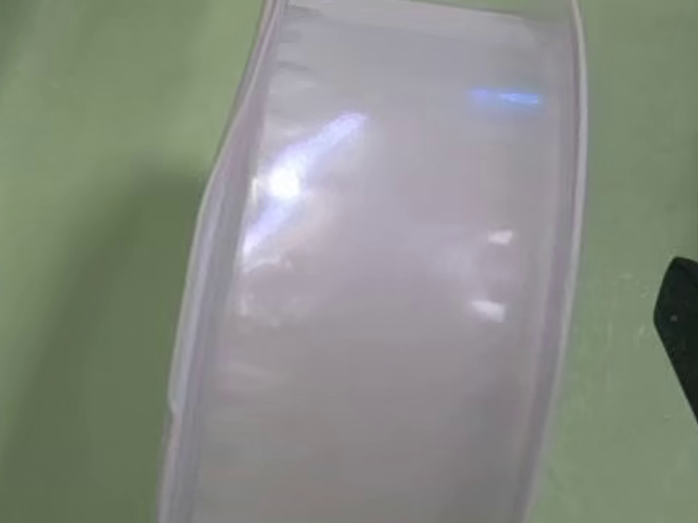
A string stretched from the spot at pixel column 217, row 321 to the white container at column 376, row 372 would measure 16 mm.
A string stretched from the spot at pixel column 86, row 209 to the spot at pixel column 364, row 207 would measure 114 mm.
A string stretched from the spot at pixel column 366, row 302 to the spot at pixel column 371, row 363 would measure 6 mm.
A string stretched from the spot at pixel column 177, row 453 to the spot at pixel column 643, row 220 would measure 142 mm.
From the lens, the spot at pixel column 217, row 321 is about 97 mm away.
